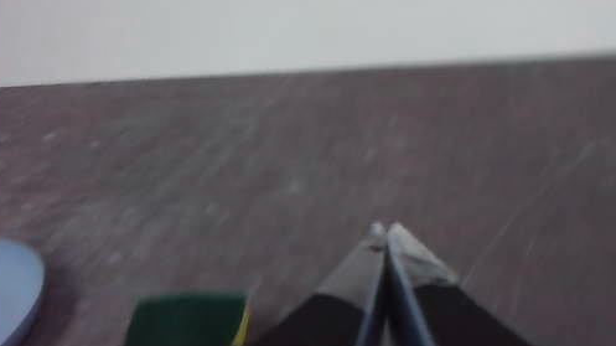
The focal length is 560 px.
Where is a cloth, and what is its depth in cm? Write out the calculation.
Pixel: (185, 319)
Opposite edges: (130, 323), (250, 319)
Size in the image = √((250 − 130)² + (323 − 319)²) = 120 px
True size ≈ 6.9 cm
Depth = focal length × true size / size in the image = 560 × 6.9 / 120 = 32.2 cm
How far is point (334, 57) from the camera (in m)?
0.81
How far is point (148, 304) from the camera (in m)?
0.34
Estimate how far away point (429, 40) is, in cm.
77.8
